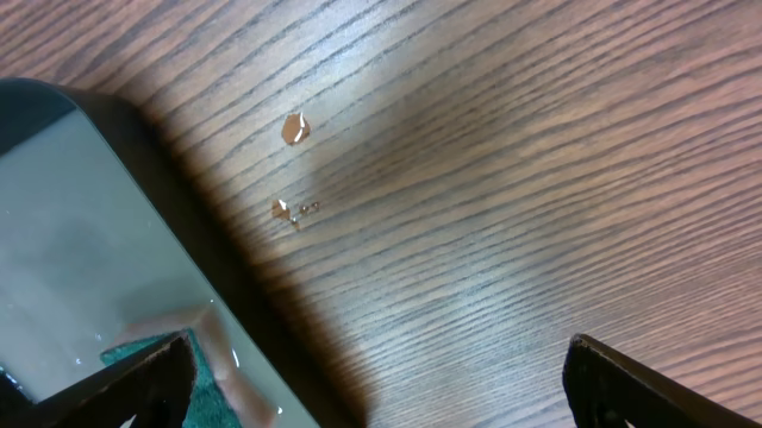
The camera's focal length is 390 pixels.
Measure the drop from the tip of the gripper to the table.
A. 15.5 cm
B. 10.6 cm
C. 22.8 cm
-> B
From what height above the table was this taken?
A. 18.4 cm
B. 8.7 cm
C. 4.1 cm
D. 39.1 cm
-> A
